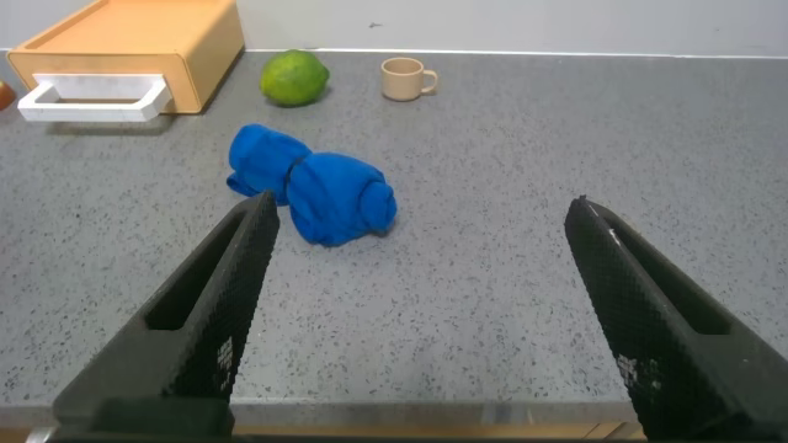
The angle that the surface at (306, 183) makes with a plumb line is 48°.
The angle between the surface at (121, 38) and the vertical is 89°.
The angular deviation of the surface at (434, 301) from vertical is 90°.
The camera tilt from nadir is 46°.
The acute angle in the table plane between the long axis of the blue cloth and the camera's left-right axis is 35°.
